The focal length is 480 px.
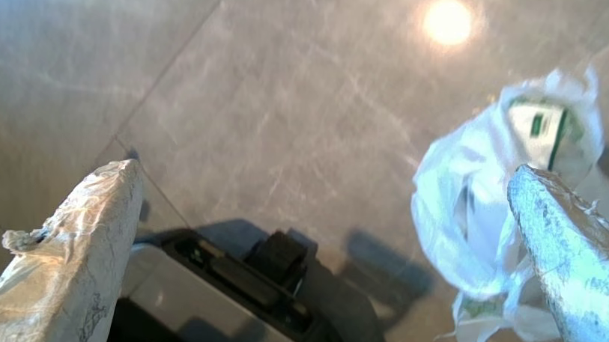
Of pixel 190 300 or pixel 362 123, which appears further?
pixel 362 123

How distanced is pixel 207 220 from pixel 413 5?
495 millimetres

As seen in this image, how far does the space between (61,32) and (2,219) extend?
46.5cm

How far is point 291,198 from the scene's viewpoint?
815 millimetres

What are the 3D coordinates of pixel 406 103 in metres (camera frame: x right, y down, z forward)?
(0.148, -0.098, 0.729)

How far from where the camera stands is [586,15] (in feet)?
2.09

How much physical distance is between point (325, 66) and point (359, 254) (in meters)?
0.30

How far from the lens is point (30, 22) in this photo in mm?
951

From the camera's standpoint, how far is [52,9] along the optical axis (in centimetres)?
92.6

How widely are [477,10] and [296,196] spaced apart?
1.260 ft

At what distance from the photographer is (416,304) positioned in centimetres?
76.9

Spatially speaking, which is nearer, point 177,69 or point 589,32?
point 589,32

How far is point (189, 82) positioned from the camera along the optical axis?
0.85 metres

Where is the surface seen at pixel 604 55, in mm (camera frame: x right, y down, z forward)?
(381, -146, 637)

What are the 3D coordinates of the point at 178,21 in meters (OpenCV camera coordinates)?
(-0.217, -0.254, 0.837)

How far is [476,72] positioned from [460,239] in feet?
1.10

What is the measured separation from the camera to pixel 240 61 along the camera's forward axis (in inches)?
31.84

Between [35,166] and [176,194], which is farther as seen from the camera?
[35,166]

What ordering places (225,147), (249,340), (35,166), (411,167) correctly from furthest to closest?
(35,166) → (225,147) → (411,167) → (249,340)

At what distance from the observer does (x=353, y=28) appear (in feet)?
2.42

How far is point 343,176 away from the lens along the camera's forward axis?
30.62 inches

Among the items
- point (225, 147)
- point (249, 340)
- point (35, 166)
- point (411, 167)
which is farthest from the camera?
point (35, 166)

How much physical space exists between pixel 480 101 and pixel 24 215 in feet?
3.16
